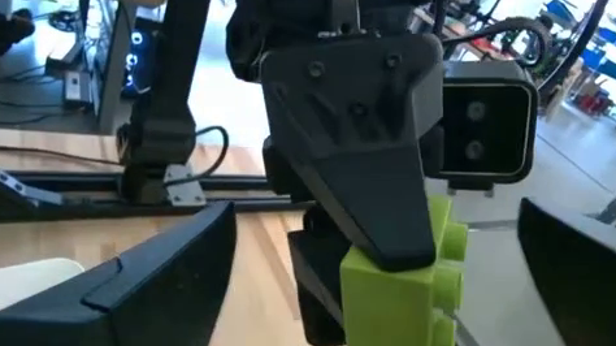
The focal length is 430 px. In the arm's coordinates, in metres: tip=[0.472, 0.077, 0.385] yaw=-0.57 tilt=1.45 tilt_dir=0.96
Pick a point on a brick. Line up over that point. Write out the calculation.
Brick: at (404, 302)
Going straight down, the gripper lands at: (389, 224)
Gap right in the image ≈ 0.002 m
Gap up in the image ≈ -0.022 m
Image right, in the arm's axes = (cos(yaw), sin(yaw)) = (cos(-0.57), sin(-0.57)) = (0.842, -0.540)
Image up, in the arm's axes = (-sin(yaw), cos(yaw)) = (0.540, 0.842)
Move = gap right · image right + gap up · image up = 0.002 · (0.842, -0.540) + (-0.022) · (0.540, 0.842) = (-0.010, -0.020) m
Goal = tip + move = (0.472, 0.077) + (-0.010, -0.020) = (0.462, 0.057) m
Length of the move = √((-0.010)² + (-0.020)²) = 0.022 m
Lined up to begin with (within 0.02 m)? 0.022 ≥ 0.02, so no
